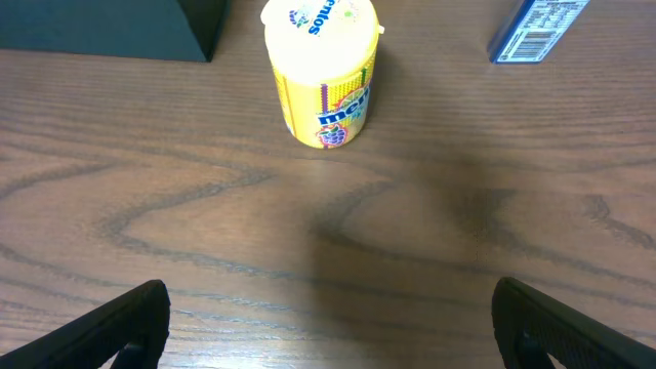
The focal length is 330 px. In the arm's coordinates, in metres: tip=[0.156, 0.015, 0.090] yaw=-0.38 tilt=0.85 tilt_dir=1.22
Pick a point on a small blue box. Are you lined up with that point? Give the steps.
Small blue box: pixel (540, 19)
Spot straight below the gripper: (330, 318)
Offset right in the picture: about 0.137 m
Offset up in the picture: about 0.178 m
Picture right, in the arm's axes = (cos(yaw), sin(yaw)) = (cos(-0.38), sin(-0.38)) = (0.929, -0.371)
Picture up, in the arm's axes = (-sin(yaw), cos(yaw)) = (0.371, 0.929)
Move = offset right * picture right + offset up * picture up = 0.137 * (0.929, -0.371) + 0.178 * (0.371, 0.929) = (0.193, 0.115) m
Goal = tip + move = (0.156, 0.015) + (0.193, 0.115) = (0.349, 0.130) m
Length of the move = sqrt(0.193^2 + 0.115^2) = 0.225 m
Lined up (within 0.02 m)? 0.225 >= 0.02, so no
